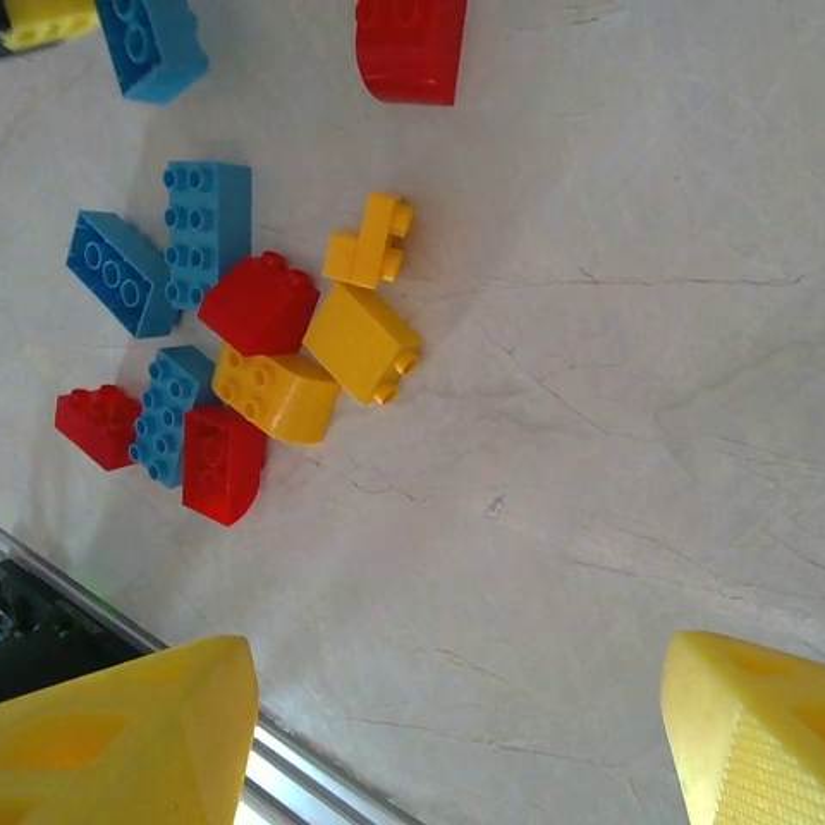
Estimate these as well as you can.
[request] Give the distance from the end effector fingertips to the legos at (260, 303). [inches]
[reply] ~8 in
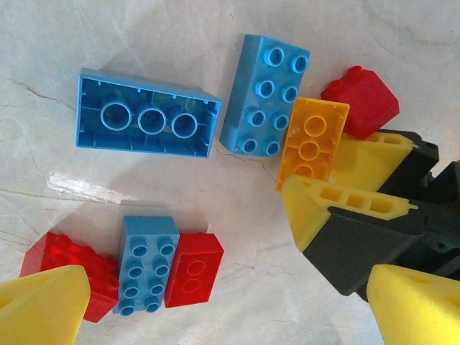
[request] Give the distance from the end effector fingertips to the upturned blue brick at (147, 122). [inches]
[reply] ~3 in
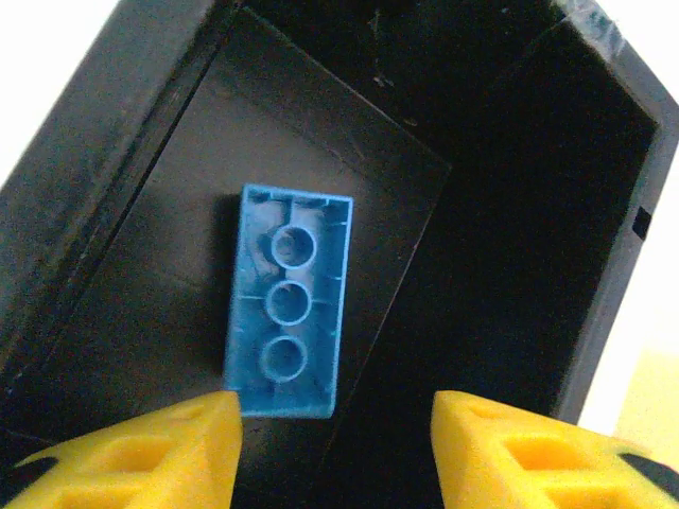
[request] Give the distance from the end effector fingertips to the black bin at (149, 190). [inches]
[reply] ~3 in
